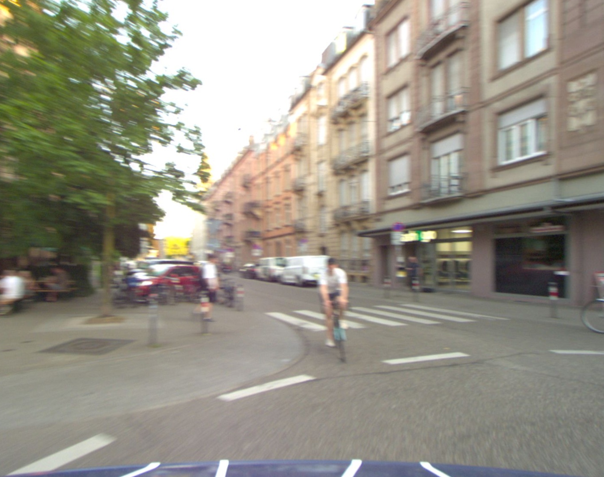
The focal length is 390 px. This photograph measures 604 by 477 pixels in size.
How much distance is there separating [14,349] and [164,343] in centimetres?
289

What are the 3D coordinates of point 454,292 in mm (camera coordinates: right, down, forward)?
(6359, 2419, 18663)

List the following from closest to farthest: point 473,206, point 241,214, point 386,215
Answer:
point 473,206 → point 386,215 → point 241,214

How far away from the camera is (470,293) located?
17.8 metres

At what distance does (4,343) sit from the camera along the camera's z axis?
6928mm

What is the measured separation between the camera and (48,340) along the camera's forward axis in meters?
7.32

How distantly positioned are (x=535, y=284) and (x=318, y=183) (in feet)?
63.2

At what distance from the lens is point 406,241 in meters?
20.8

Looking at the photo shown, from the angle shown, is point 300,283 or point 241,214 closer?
point 300,283

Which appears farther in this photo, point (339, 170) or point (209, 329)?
point (339, 170)

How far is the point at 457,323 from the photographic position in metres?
11.4

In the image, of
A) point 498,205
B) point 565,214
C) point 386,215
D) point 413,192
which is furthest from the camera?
point 386,215

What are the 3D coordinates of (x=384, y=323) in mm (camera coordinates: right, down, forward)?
(2153, 2371, 11377)

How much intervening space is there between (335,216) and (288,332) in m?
19.6

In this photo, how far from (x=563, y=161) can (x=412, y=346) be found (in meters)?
9.68

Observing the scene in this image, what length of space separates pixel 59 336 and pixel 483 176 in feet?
53.6

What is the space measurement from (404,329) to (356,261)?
16291 mm

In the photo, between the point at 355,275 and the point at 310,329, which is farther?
the point at 355,275

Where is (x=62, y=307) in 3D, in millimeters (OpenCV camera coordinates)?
(-8566, 2421, 12478)

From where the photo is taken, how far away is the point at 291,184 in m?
37.5

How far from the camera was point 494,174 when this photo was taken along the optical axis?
17.1 meters

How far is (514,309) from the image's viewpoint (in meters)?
14.2

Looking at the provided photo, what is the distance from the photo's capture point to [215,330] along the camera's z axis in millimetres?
9331
